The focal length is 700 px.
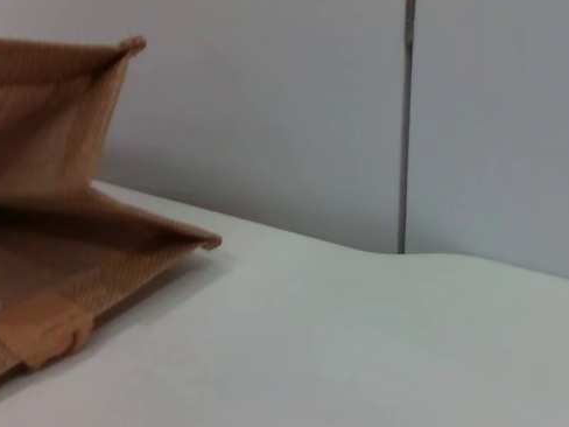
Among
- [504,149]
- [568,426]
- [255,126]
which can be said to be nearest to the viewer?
[568,426]

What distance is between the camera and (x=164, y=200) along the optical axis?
539 mm

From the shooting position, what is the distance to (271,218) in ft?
1.636

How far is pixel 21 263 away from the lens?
43.7 centimetres

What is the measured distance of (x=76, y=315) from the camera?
37.0 centimetres

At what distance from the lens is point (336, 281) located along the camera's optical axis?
0.413 m

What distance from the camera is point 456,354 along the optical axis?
1.136 ft

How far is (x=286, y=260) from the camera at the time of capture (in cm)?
43.8

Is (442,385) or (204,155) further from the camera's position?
(204,155)

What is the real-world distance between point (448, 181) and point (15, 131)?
265mm

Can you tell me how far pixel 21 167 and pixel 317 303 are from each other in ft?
0.681

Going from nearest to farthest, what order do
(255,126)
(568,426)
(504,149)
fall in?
(568,426) < (504,149) < (255,126)

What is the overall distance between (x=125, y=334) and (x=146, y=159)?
7.94 inches

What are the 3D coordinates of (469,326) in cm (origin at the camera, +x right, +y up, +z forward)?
(9.6, -5.9, 36.6)

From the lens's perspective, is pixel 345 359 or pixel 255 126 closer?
pixel 345 359

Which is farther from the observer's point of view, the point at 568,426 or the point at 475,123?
the point at 475,123

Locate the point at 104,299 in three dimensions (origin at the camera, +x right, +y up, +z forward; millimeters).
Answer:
(-98, -47, 385)

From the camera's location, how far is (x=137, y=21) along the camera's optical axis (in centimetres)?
49.1

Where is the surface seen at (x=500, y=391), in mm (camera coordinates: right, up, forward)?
(99, -81, 321)

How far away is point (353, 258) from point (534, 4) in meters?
0.178

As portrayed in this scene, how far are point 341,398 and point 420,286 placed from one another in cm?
10.5

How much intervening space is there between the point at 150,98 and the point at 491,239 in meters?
0.261

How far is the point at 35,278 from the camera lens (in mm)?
418
